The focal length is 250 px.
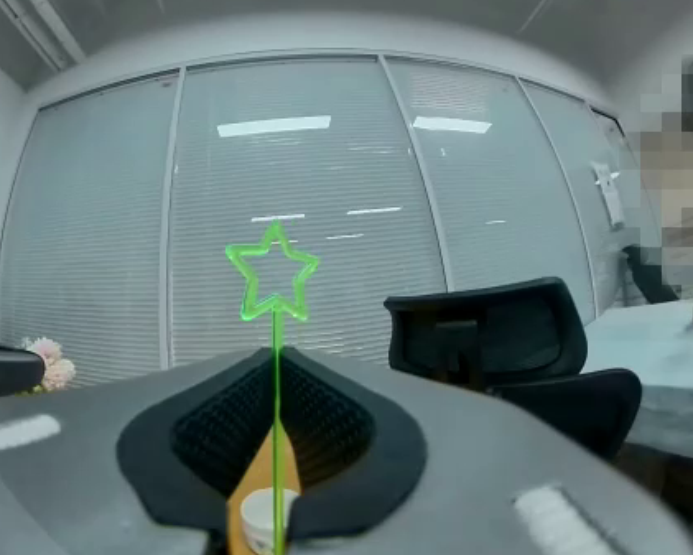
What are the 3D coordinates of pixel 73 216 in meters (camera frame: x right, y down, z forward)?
(-1.223, -0.217, 0.678)

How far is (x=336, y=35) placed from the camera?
3.469ft

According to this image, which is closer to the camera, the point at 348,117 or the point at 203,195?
the point at 203,195

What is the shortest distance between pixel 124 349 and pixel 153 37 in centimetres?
183.5

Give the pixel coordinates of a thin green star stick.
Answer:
[275,346]

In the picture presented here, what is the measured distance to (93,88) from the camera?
67.2cm

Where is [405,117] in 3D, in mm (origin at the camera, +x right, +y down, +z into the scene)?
(327, -755, 1082)

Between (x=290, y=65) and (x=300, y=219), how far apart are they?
882mm

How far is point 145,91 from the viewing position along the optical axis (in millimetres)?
785

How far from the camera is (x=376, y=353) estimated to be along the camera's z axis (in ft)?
3.139

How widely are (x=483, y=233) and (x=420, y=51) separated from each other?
1167 millimetres

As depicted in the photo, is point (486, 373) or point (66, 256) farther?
point (66, 256)

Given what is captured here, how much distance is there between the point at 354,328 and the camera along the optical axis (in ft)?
3.103

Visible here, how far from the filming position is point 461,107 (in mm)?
1189

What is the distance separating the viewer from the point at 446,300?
0.353 metres

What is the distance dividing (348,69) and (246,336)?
1379 millimetres

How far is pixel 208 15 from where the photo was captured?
0.868 meters
